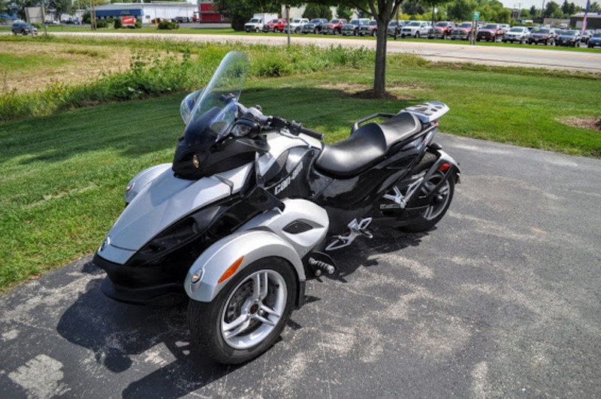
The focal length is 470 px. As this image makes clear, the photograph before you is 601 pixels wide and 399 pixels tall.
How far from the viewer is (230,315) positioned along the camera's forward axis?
2967mm

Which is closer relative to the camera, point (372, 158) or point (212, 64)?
point (372, 158)

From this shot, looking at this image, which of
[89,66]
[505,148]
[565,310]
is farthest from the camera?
[89,66]

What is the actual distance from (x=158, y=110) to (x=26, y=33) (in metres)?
53.5

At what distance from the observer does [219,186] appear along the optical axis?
303 cm

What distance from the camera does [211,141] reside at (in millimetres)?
3031

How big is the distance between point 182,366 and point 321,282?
137 cm

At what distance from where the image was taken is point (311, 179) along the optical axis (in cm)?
368

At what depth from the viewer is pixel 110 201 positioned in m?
5.43

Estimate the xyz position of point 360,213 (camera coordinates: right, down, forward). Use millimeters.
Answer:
(507, 121, 4012)

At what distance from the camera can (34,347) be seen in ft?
10.5

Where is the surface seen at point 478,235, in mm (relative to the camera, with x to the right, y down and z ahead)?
(1794, 364, 4773)

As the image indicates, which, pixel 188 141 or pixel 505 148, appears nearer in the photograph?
pixel 188 141

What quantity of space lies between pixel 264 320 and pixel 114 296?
0.96 meters

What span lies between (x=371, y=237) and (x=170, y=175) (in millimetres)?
1795

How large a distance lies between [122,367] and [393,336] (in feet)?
5.92

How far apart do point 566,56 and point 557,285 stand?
86.3 ft

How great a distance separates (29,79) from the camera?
1741 cm

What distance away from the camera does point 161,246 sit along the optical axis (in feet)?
9.61

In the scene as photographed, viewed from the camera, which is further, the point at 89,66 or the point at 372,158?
the point at 89,66

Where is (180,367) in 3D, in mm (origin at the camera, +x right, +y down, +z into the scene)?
(-760, 1067, 2996)

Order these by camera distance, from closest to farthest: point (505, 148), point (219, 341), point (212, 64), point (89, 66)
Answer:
point (219, 341) < point (505, 148) < point (212, 64) < point (89, 66)

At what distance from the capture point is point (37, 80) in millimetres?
17078
